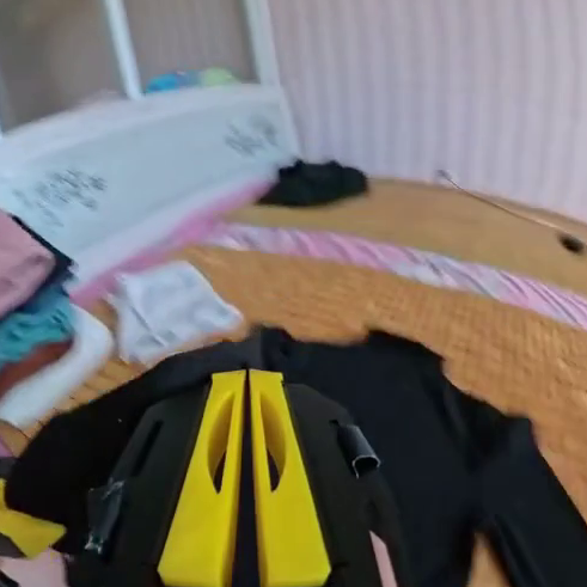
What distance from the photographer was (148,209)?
1.211 m

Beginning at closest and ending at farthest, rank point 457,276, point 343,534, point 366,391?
point 343,534 < point 366,391 < point 457,276

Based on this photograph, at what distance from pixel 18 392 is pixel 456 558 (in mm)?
803

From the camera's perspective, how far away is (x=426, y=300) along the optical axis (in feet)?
2.667

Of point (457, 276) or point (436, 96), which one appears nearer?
point (457, 276)

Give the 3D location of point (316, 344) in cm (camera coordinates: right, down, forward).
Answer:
(4.6, 10.0, 66.2)

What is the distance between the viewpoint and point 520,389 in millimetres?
553

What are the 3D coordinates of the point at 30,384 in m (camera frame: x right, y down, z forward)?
(-0.524, 0.157, 0.519)

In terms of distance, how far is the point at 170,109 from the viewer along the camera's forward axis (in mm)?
1239

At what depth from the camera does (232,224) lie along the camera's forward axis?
1.340m

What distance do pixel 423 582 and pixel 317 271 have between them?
77.4cm

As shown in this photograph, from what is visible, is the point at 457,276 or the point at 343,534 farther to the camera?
the point at 457,276

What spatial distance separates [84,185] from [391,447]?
1162 millimetres

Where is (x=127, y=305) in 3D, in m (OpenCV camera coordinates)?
(-0.412, 0.017, 0.774)

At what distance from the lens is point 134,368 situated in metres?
0.644

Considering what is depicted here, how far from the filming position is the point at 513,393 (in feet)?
1.795

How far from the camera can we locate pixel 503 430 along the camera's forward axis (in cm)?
45.2

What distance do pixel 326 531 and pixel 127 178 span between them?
4.297 feet

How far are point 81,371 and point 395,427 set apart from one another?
631 millimetres

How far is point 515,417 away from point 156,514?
597 mm

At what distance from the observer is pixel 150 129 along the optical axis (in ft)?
3.848

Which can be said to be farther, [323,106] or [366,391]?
[323,106]

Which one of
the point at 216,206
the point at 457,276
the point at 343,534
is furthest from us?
the point at 216,206
